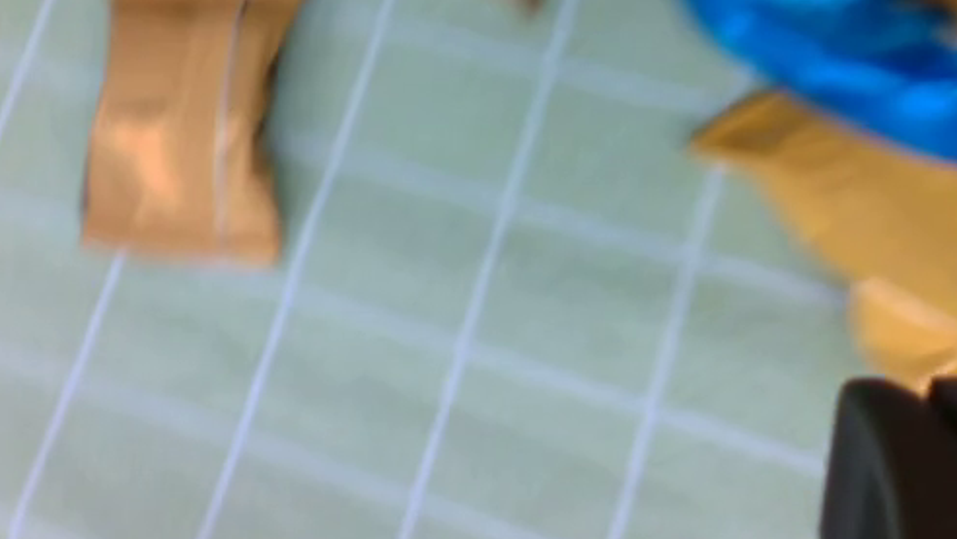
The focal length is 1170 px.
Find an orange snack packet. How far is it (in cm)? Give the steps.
Location: (179, 168)
Edges: (103, 88), (268, 106)
Span in pixels = √((268 − 103)² + (106 − 88)²) = 166 px
Physical span ≈ 4.2 cm
Depth = focal length × physical span / span in pixels = 1170 × 4.2 / 166 = 29.6 cm
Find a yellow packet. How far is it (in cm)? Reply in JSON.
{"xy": [952, 255], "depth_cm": 25.6}
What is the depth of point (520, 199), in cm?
30.0
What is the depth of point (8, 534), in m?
0.301
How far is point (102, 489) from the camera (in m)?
0.299
